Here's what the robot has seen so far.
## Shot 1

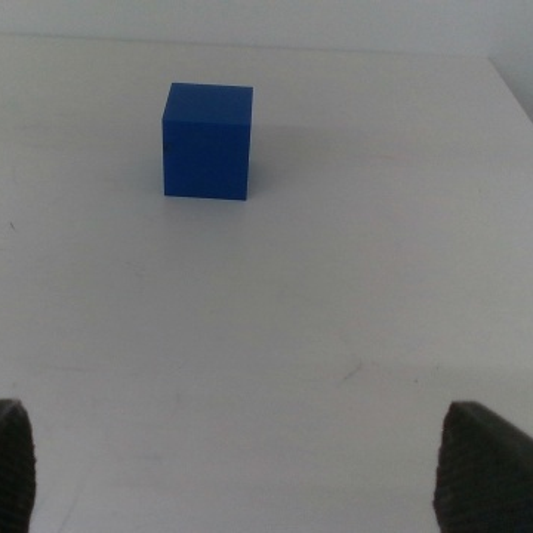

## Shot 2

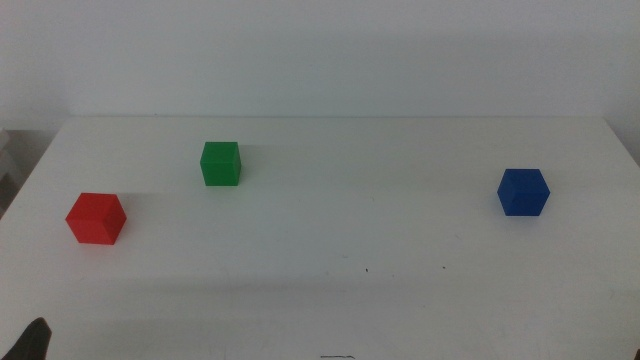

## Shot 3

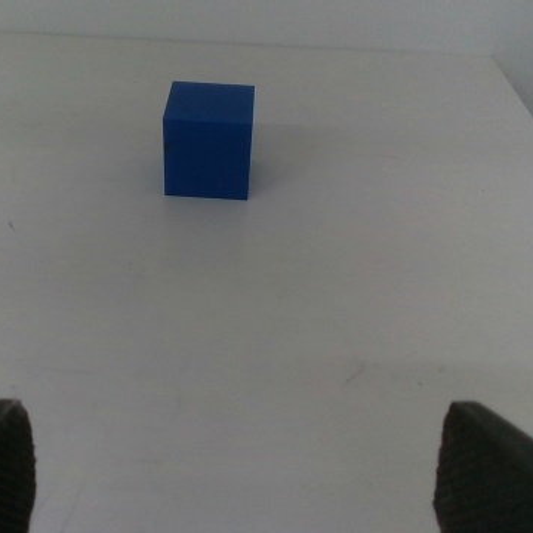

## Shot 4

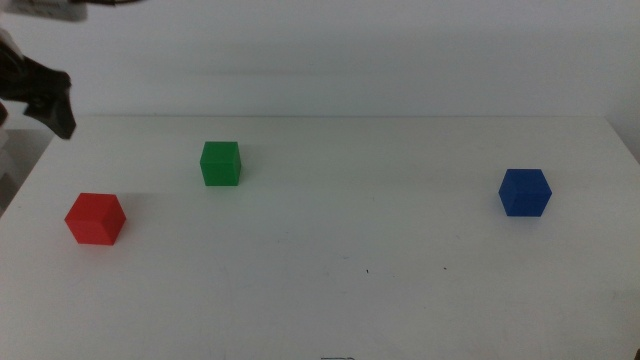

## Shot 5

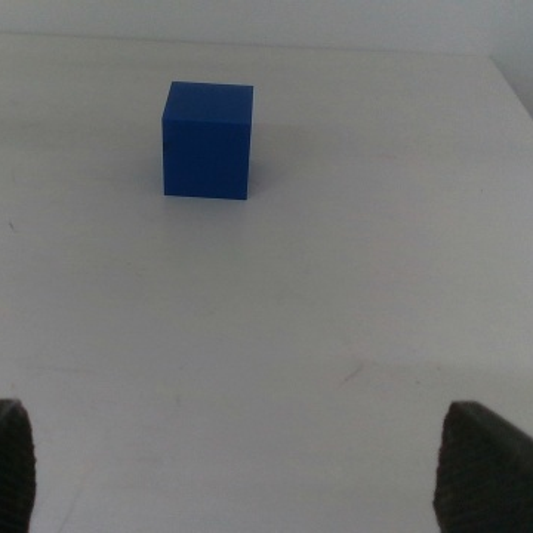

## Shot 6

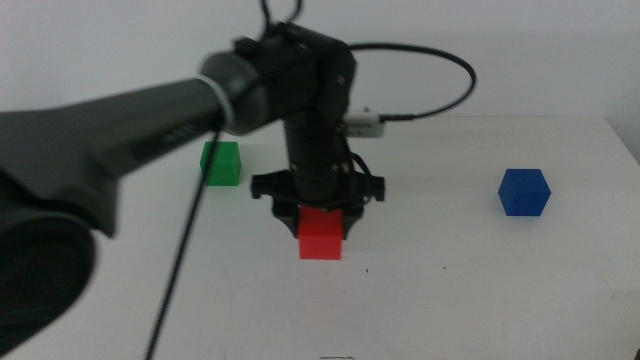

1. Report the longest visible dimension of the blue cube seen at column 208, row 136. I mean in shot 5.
Estimated 7.2 cm.
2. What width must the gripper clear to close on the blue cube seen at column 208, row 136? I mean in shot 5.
My estimate is 5.0 cm.
